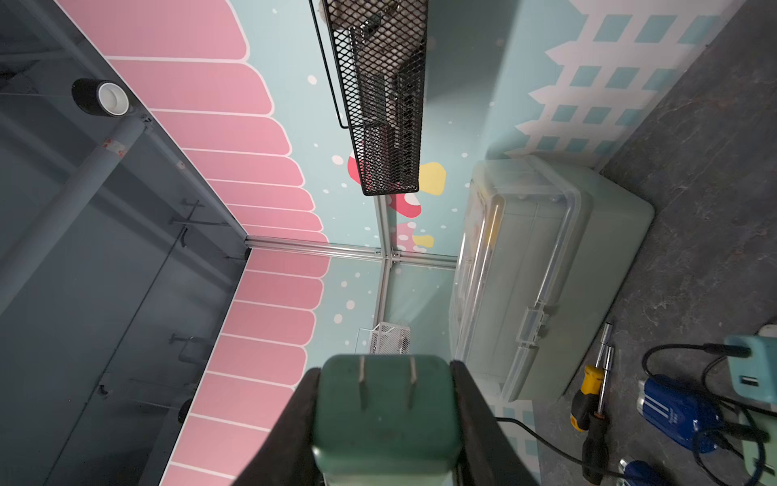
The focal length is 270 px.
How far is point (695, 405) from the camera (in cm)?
27.8
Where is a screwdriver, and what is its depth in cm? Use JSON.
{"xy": [586, 397], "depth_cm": 44.0}
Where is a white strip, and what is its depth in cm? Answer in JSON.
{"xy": [206, 417], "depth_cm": 78.3}
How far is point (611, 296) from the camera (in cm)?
41.8
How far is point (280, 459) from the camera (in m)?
0.061
